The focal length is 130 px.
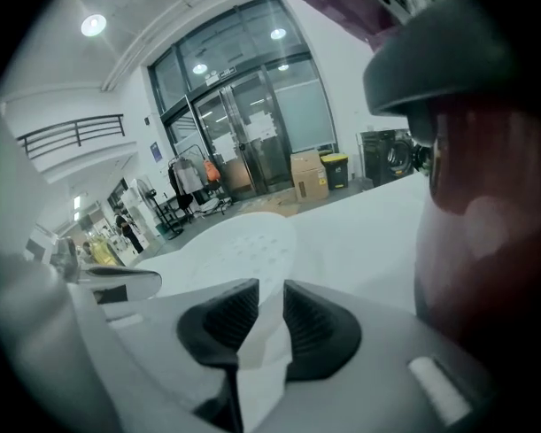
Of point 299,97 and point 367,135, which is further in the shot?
point 299,97

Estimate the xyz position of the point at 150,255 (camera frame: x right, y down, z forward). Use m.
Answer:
(-2.423, 0.795, 2.126)

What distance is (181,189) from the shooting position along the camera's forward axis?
2419mm

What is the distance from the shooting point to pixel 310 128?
6.976 feet

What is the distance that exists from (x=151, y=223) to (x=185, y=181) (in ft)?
5.71

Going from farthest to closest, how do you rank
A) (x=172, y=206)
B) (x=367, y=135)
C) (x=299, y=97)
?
(x=172, y=206) → (x=299, y=97) → (x=367, y=135)

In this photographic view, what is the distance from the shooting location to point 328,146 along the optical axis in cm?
223.8

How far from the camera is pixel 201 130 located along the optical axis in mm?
2329

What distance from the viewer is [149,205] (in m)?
2.63

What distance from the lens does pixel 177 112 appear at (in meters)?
2.16

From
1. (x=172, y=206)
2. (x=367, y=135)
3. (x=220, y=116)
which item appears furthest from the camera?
(x=172, y=206)

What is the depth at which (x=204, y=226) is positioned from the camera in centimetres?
244.1

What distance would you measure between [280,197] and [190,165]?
201.9 centimetres

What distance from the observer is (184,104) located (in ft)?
6.65

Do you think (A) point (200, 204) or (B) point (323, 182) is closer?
(B) point (323, 182)

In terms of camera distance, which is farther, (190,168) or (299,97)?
(190,168)

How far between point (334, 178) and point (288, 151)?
3.335ft

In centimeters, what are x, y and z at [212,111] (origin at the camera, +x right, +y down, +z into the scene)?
(-115.7, -209.8, 212.7)

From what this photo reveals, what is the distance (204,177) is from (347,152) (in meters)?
2.92

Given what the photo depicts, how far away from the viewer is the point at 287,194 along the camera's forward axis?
8.091 feet

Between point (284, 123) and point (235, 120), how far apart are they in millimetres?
939

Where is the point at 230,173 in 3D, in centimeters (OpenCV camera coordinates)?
(-87.0, -94.5, 276.5)

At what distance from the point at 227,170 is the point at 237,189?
46.4 cm
